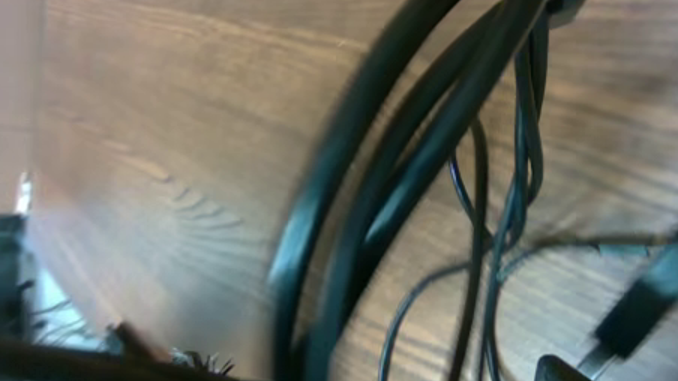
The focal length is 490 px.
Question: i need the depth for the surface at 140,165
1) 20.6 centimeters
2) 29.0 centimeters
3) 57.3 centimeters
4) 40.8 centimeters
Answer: 3

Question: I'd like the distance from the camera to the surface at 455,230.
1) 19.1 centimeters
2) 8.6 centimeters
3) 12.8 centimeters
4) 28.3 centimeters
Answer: 4

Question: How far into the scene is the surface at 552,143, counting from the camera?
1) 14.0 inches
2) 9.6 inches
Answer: 2

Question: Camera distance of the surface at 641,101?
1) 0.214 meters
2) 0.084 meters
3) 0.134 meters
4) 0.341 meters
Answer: 1

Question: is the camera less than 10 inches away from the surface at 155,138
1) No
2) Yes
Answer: 1

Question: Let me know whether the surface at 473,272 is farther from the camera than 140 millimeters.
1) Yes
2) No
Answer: 1

